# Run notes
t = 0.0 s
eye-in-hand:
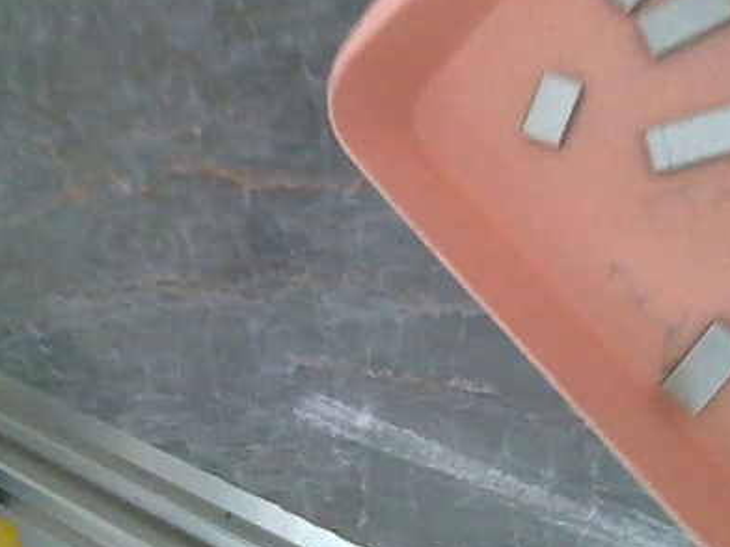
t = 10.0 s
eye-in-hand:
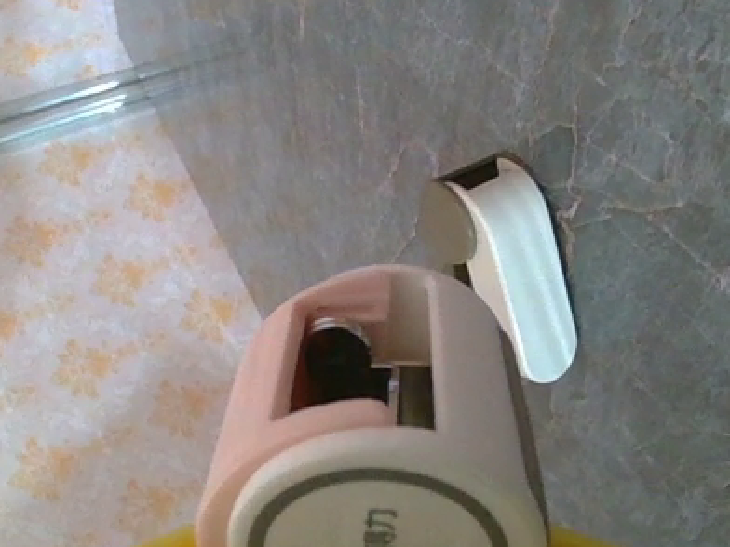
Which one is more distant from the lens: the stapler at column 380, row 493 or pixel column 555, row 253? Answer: pixel column 555, row 253
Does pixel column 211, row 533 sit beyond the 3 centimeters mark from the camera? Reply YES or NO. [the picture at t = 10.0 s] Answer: YES
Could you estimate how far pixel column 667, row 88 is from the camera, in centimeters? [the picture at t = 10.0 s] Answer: 15.4 centimeters
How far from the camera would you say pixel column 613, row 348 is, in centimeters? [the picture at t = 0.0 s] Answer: 20.9 centimeters
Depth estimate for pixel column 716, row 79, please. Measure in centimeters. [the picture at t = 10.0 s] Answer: 14.2 centimeters
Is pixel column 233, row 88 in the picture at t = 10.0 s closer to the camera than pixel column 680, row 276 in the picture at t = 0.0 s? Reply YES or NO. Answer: NO
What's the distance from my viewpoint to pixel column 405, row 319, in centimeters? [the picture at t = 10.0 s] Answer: 7.8 centimeters
